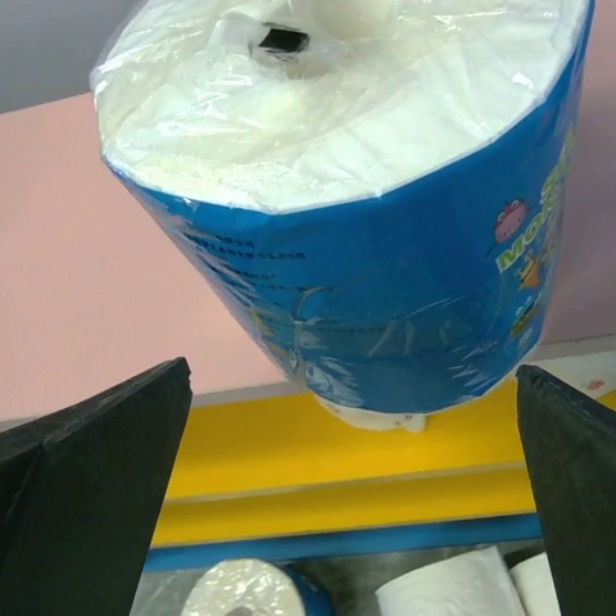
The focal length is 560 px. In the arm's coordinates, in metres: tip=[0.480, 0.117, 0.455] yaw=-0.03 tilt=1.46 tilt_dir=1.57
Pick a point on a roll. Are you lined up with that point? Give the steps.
Roll: pixel (462, 587)
Going straight down, the gripper lands at: (475, 567)
Offset right in the image ≈ -0.010 m
Offset up in the image ≈ -0.013 m
Image right, in the arm's axes = (cos(yaw), sin(yaw)) = (cos(-0.03), sin(-0.03)) = (1.000, -0.030)
Image up, in the arm's axes = (-sin(yaw), cos(yaw)) = (0.030, 1.000)
Move = offset right * image right + offset up * image up = -0.010 * (1.000, -0.030) + (-0.013) * (0.030, 1.000) = (-0.010, -0.013) m
New position = tip + move = (0.480, 0.117) + (-0.010, -0.013) = (0.470, 0.104) m
Length of the move = sqrt((-0.010)^2 + (-0.013)^2) = 0.016 m
Lined up (within 0.02 m)? 0.016 < 0.02, so yes
